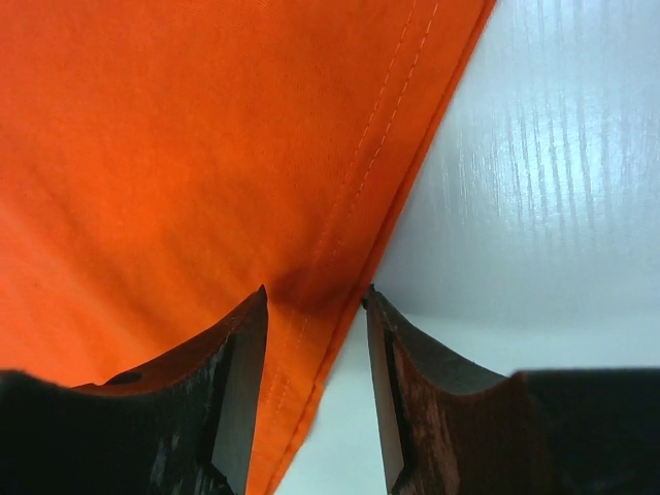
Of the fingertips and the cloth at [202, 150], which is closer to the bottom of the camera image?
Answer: the fingertips
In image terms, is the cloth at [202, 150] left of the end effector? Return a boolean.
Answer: true
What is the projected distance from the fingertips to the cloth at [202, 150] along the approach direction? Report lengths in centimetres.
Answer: 4.0
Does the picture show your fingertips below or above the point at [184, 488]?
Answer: above
